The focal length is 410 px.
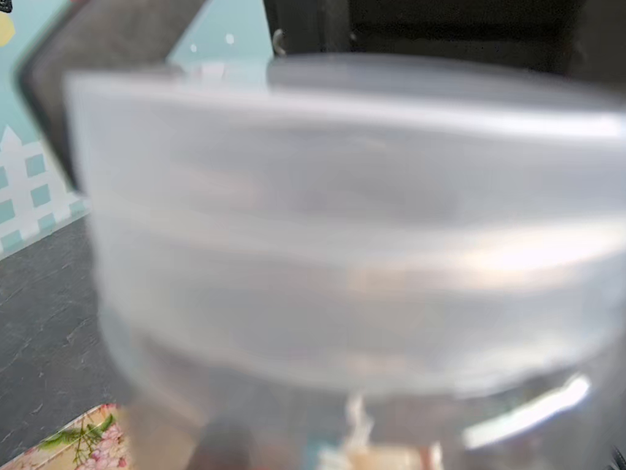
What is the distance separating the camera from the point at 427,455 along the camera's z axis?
0.201ft

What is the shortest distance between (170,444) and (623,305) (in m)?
0.065

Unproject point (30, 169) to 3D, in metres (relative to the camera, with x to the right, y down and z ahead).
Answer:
(-0.440, -0.098, 0.689)

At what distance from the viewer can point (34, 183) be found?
0.705m

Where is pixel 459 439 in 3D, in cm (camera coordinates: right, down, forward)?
(2.2, 2.9, 6.2)

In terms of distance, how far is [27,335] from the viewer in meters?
0.533

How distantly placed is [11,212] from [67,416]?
373mm

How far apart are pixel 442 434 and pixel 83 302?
24.39 inches

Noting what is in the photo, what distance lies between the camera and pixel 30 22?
62.1cm

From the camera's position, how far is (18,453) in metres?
0.421

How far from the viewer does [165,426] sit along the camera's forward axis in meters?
0.059

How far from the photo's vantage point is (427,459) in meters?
0.061

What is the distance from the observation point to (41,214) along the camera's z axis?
73.3 centimetres

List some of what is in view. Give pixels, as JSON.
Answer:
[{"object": "lid", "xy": [368, 188]}]
